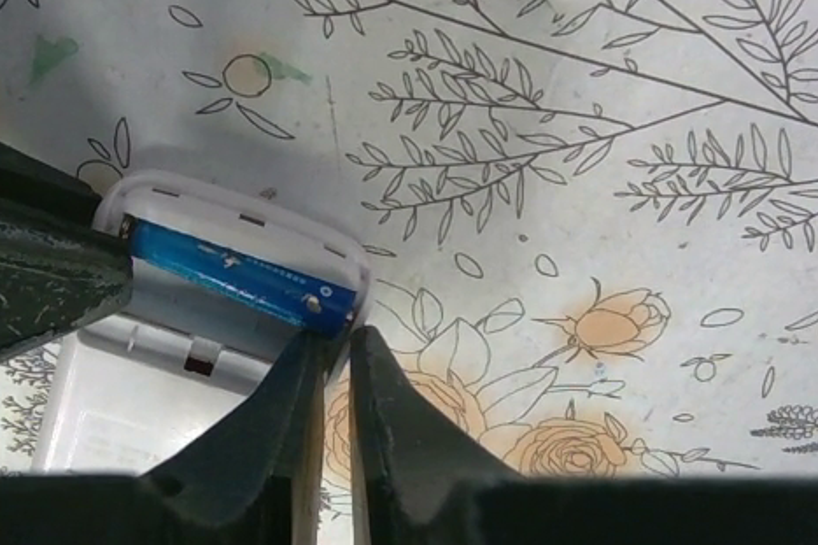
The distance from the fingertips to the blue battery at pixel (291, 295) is 0.013 m.
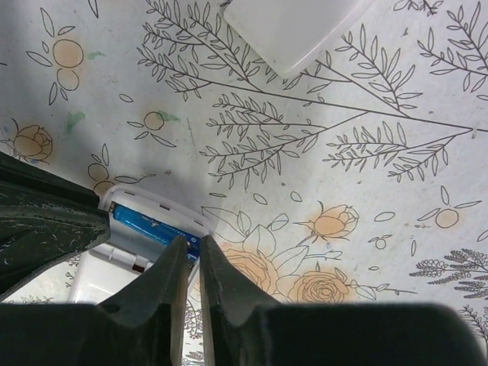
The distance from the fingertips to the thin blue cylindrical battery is 0.019 m.
